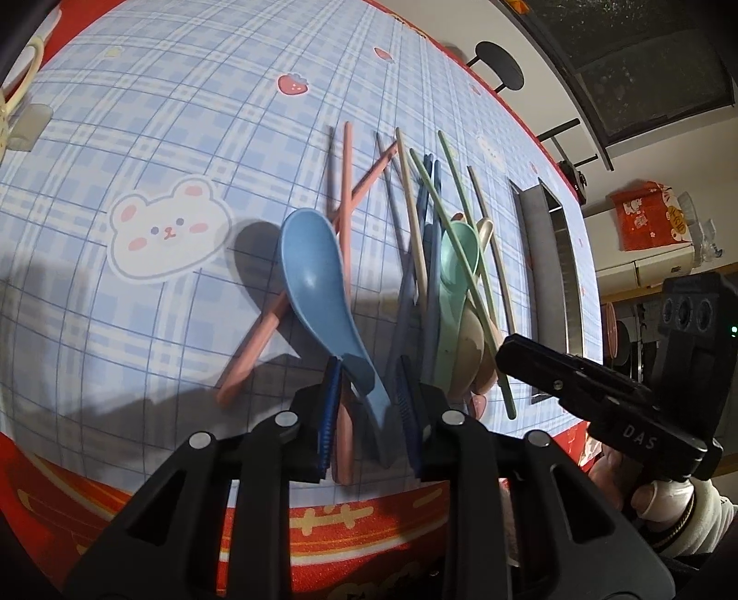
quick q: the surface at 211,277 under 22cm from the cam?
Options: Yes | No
Yes
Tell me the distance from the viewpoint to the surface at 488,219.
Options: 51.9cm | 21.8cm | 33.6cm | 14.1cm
21.8cm
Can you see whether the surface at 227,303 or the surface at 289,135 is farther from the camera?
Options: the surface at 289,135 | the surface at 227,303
the surface at 289,135
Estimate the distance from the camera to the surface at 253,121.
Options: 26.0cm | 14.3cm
14.3cm
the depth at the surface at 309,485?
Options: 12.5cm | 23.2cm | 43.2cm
12.5cm
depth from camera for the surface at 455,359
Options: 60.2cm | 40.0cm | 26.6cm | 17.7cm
17.7cm
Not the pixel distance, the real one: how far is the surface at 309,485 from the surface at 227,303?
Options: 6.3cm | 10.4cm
10.4cm
